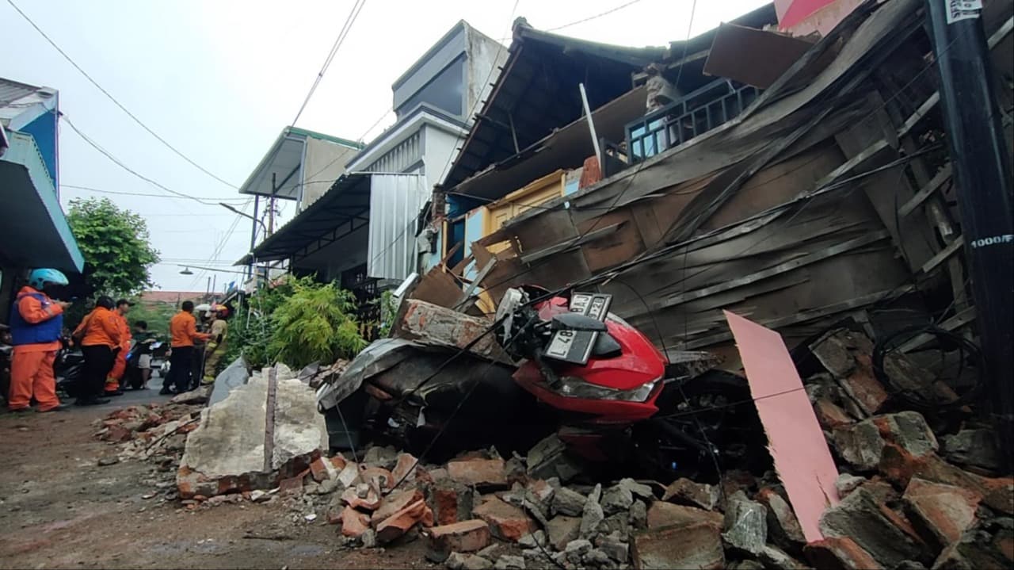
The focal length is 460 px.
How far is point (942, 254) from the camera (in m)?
2.69
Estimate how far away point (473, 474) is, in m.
2.96
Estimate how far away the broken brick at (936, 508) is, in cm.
184.4
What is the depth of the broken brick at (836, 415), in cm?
278.5
